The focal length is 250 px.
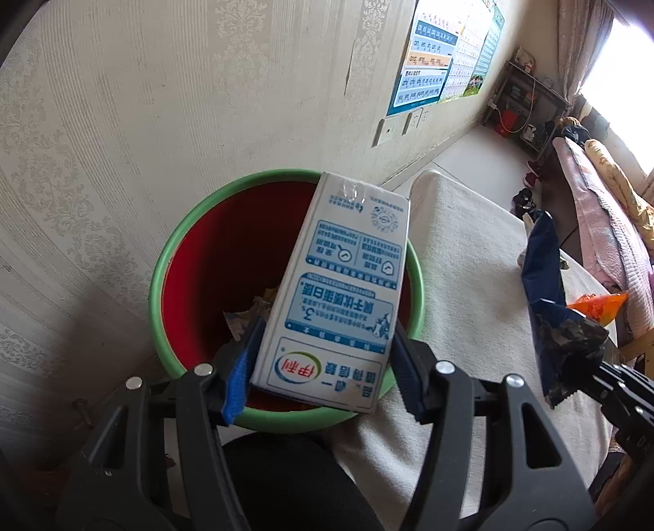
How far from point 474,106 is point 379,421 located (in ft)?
6.12

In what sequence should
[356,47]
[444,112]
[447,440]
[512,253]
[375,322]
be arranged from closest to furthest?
[447,440] → [375,322] → [512,253] → [356,47] → [444,112]

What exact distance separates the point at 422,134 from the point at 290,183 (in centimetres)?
84.1

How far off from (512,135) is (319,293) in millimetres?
2625

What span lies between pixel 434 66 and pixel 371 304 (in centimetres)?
81.3

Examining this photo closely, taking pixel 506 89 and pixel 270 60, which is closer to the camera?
pixel 270 60

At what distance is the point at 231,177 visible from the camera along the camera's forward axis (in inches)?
13.73

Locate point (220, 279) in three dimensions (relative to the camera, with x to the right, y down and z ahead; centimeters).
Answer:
(-13.4, 2.9, 29.9)

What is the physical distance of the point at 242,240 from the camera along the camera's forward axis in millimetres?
295

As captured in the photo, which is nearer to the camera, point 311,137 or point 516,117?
point 311,137

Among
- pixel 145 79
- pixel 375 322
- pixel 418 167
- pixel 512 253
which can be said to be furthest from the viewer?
pixel 418 167

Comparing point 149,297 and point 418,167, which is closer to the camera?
point 149,297

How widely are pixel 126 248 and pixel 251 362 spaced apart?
0.31 metres

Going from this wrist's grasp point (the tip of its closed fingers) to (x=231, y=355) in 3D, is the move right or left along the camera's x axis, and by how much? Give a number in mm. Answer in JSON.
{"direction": "left", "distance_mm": 35}

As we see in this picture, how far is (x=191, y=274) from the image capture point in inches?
9.51

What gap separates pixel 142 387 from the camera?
59 millimetres

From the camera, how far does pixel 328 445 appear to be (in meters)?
0.16

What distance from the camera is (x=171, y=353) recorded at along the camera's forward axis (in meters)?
0.15

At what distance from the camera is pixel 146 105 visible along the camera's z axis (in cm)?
17.4

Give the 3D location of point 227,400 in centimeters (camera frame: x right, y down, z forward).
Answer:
(-3.1, 4.6, 6.6)

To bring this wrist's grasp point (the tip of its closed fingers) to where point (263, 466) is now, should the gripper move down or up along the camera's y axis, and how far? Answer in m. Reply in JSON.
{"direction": "down", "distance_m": 0.099}

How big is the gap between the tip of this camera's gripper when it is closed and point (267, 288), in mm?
256

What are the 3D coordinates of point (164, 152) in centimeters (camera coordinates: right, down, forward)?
(-19.1, -12.3, 23.4)

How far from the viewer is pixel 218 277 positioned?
29.4 cm

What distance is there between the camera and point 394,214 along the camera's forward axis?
0.12m

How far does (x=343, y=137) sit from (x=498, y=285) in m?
0.42

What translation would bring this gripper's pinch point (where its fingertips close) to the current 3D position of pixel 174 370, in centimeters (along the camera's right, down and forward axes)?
(-10.2, 4.2, 0.4)
